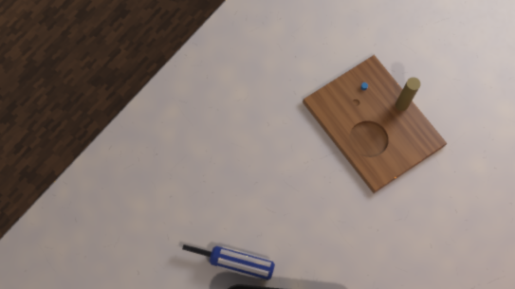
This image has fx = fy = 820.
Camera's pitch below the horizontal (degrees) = 67
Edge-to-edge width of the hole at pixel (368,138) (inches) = 1.9
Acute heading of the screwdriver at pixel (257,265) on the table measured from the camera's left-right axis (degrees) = 15
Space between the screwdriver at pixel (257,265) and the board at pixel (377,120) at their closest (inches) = 6.0
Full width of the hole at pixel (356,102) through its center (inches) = 0.4
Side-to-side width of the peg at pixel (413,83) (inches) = 0.6
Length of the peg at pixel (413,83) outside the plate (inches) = 2.3
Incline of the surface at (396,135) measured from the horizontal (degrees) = 0
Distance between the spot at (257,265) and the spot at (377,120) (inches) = 9.5
